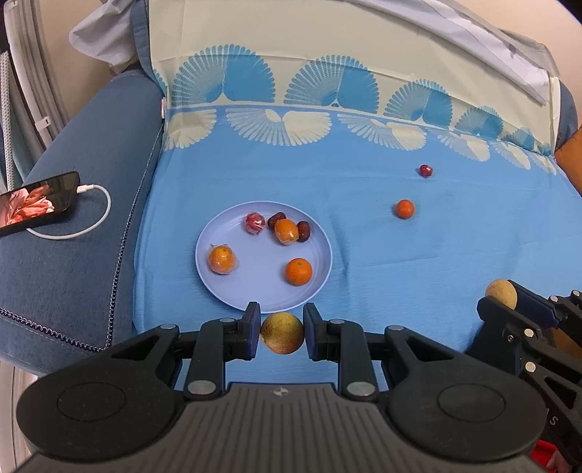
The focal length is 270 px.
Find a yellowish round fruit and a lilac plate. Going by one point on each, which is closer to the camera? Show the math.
Yellowish round fruit: pixel (283, 334), depth ≈ 12.8 cm
Lilac plate: pixel (255, 287), depth ≈ 38.0 cm
Comparison: 12.8 < 38.0
Closer: yellowish round fruit
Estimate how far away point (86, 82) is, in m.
0.642
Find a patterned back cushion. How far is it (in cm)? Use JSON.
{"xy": [327, 84], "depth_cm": 63.8}
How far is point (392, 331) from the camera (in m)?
0.098
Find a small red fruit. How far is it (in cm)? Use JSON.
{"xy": [425, 170], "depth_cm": 56.6}
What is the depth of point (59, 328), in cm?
19.3
